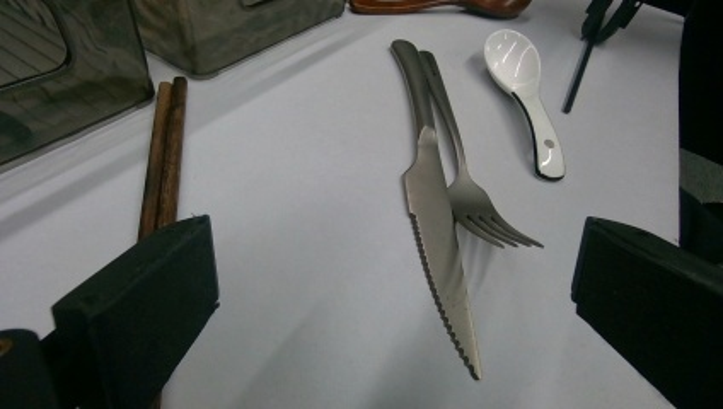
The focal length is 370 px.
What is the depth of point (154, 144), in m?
0.171
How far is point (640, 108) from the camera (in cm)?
27.3
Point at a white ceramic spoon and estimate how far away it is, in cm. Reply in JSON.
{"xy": [510, 51], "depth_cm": 26.1}
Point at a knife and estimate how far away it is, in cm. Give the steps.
Location: (425, 183)
Edge pixels: (409, 215), (451, 207)
Apparent size = √((451 − 409)² + (215 − 207)²) = 43 px
Real size ≈ 2.1 cm
Distance from the camera = focal length × real size ÷ apparent size = 370 × 2.1 ÷ 43 = 18.1 cm
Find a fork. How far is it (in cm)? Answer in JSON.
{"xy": [478, 217], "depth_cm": 17.3}
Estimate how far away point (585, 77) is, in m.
0.293
